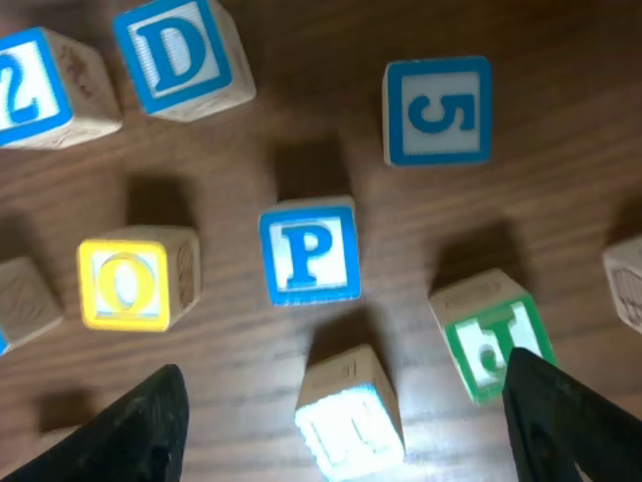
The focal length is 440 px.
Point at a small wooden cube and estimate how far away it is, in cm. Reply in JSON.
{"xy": [141, 267], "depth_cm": 14.2}
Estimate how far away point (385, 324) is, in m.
0.171
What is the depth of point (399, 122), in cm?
12.8
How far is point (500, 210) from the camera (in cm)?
16.1
